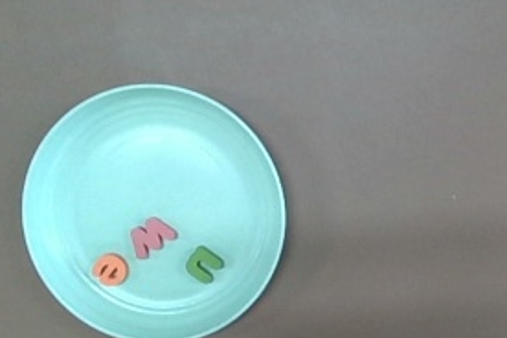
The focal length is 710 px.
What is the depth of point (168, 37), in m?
0.540
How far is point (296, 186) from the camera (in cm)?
55.4
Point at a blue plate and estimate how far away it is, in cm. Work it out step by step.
Location: (153, 206)
Edge pixels: (22, 214), (283, 214)
Size in the image = 283 - 22 = 261 px
Real size ~ 19.7 cm
Distance from the camera = focal length * real size / size in the image = 710 * 19.7 / 261 = 53.6 cm
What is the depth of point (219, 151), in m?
0.547
